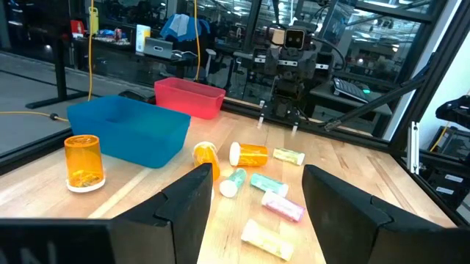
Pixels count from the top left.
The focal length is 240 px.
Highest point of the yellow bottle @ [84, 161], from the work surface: 6.9cm
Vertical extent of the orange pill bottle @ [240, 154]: 4.2cm
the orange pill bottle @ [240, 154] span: 7.5cm
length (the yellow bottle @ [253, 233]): 6.7cm
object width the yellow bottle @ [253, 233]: 2.5cm
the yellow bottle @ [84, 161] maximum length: 7.6cm
